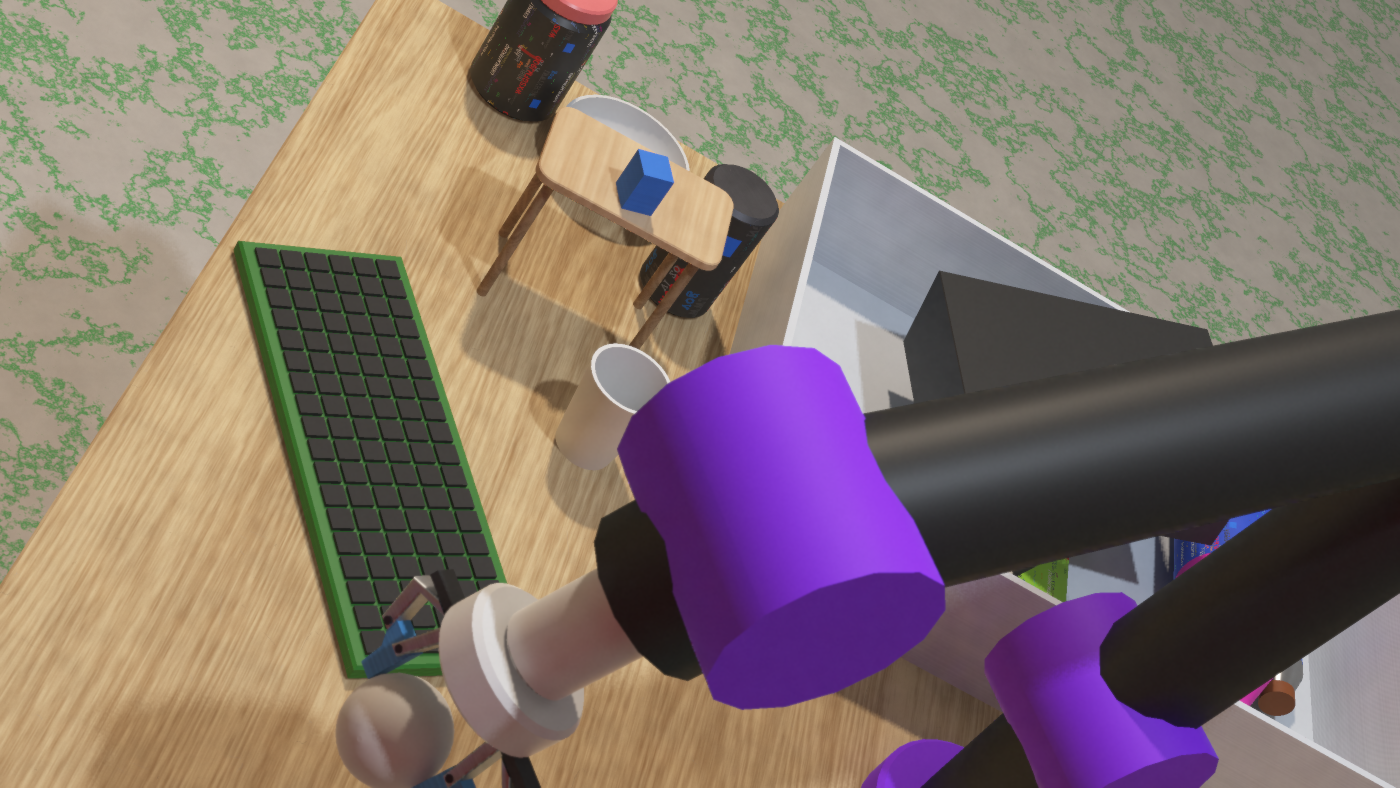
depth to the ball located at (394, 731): 0.95 metres
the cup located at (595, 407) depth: 1.45 metres
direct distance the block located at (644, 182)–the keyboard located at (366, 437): 0.28 metres
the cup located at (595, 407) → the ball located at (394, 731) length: 0.52 metres
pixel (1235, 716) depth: 1.51 metres
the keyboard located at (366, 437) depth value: 1.39 metres
